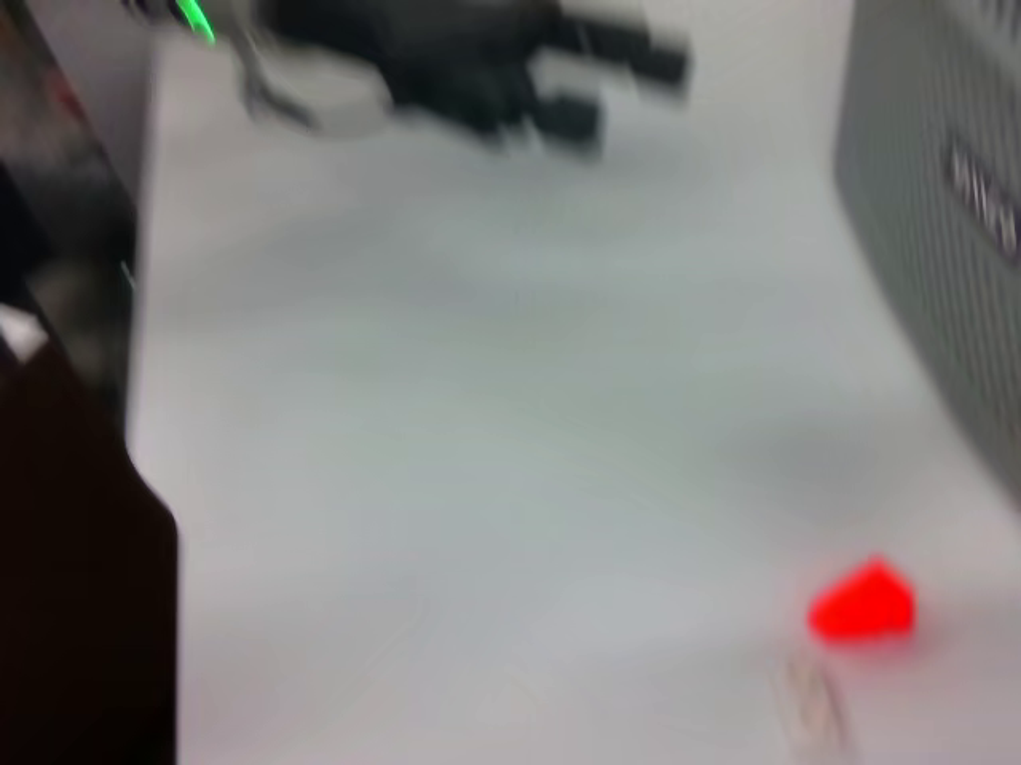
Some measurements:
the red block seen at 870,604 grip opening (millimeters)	24
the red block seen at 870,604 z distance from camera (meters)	0.34
